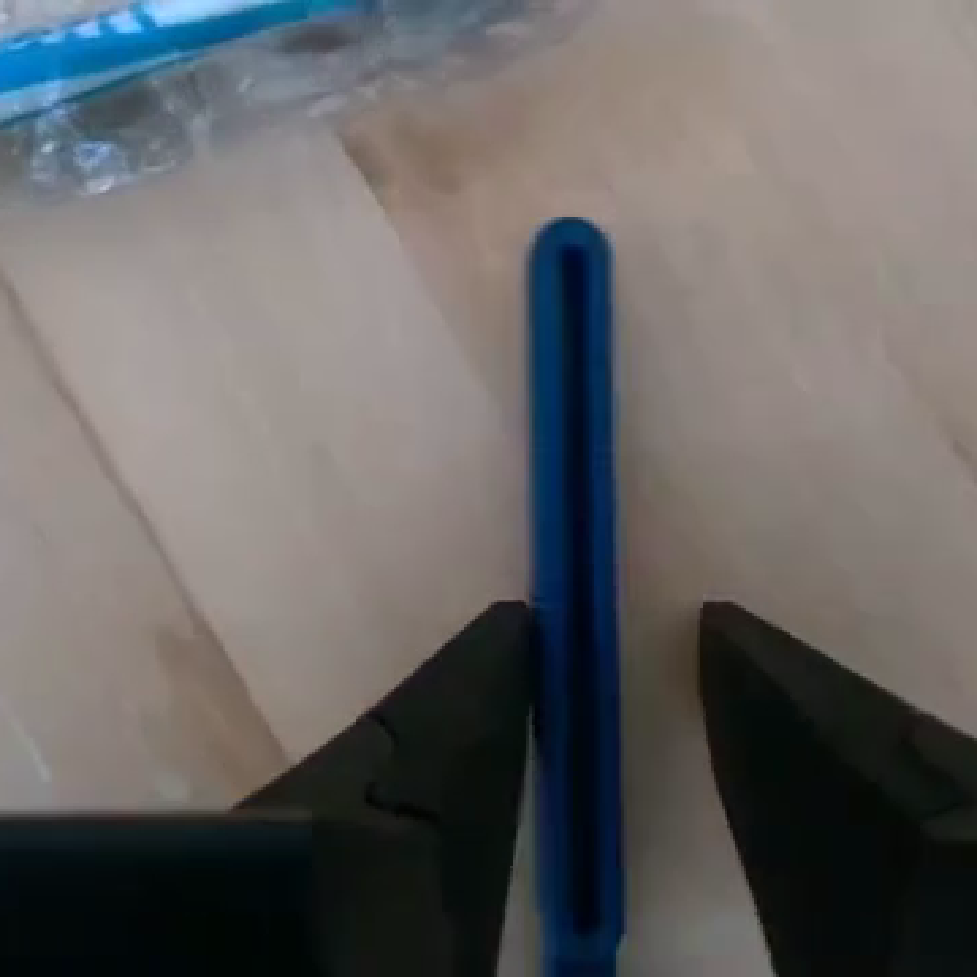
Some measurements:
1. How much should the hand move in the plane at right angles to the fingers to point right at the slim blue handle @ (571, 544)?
0.2 in to the left, then 0.7 in up
